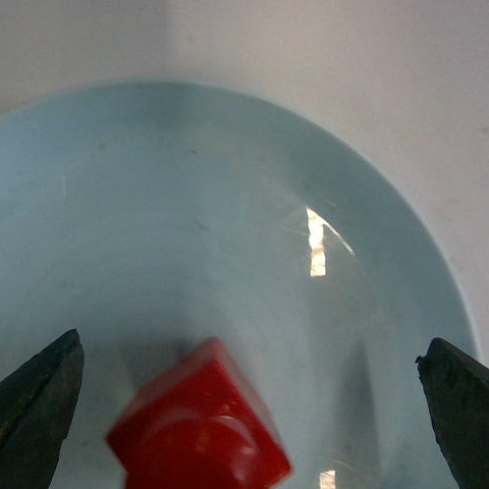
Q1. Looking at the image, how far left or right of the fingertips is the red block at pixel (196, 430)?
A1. 13 millimetres to the left

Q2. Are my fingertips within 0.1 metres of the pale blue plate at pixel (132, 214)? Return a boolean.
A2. true

